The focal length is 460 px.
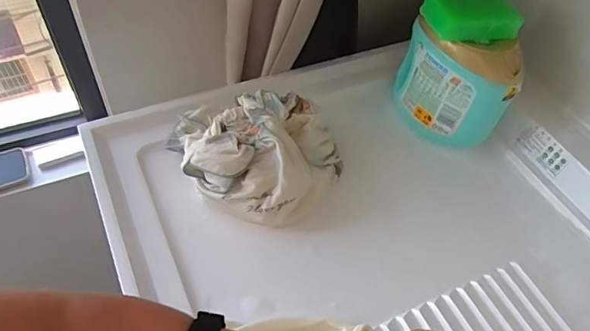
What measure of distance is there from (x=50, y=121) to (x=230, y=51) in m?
0.380

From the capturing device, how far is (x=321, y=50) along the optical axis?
2.399 feet

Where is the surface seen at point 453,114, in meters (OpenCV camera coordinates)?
(0.213, -0.069, 0.618)

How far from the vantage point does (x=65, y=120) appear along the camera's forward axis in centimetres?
84.4

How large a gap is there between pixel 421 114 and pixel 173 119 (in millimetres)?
348

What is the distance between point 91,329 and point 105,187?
0.383 m

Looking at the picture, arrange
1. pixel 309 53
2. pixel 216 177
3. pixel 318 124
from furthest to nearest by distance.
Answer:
pixel 309 53
pixel 318 124
pixel 216 177

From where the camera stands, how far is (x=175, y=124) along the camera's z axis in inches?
24.92

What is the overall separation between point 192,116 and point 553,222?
49.0 centimetres

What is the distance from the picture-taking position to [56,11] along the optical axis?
3.039 feet

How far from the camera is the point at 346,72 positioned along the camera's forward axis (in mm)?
746

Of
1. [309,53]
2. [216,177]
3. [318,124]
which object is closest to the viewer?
[216,177]

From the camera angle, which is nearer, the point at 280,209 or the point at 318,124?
the point at 280,209

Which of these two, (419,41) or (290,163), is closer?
(290,163)

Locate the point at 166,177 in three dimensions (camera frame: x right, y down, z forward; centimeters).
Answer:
(-17.1, 1.6, 61.3)

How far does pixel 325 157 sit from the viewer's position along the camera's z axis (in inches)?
23.51

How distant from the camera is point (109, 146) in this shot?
0.624 metres

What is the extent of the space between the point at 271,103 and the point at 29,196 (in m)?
0.499

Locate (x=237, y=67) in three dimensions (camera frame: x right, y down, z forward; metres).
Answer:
(-0.087, -0.149, 0.704)

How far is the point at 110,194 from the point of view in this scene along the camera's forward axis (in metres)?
0.637

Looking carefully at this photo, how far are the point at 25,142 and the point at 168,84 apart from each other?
27.3 centimetres

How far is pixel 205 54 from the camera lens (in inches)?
33.59
